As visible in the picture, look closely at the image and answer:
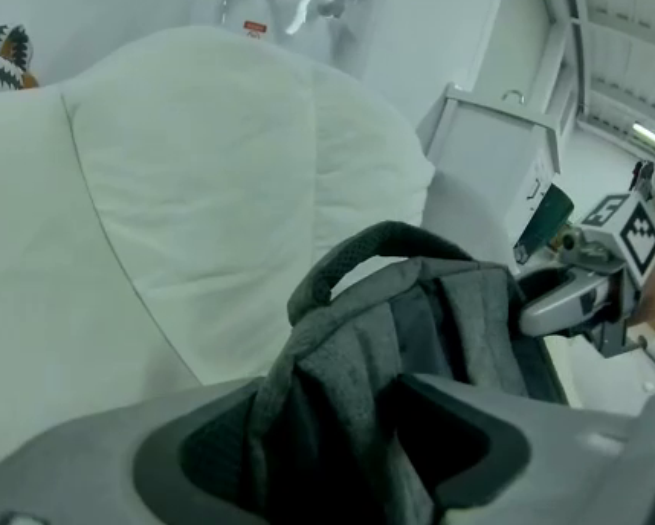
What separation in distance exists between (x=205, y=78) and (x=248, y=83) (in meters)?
0.037

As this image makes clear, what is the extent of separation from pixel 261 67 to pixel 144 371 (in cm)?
27.3

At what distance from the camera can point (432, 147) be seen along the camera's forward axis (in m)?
0.989

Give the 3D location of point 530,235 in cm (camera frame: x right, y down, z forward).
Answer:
(163.4, -22.8, 148.1)

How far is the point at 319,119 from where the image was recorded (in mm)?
223

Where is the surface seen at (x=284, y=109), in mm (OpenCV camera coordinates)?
(-41, -145, 194)

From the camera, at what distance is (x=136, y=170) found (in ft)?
0.431

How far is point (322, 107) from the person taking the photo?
0.735 feet

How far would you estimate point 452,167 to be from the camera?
94.2 cm

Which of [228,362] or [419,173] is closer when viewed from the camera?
[228,362]

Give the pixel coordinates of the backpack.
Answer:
(368, 385)

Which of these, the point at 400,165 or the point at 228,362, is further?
the point at 400,165

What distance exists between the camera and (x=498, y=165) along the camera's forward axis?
0.784 m

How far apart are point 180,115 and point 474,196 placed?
405mm

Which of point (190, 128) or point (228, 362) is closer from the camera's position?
point (190, 128)

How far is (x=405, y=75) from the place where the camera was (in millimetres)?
713

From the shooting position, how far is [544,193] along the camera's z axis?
112.8 centimetres

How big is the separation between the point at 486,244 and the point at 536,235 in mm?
1811
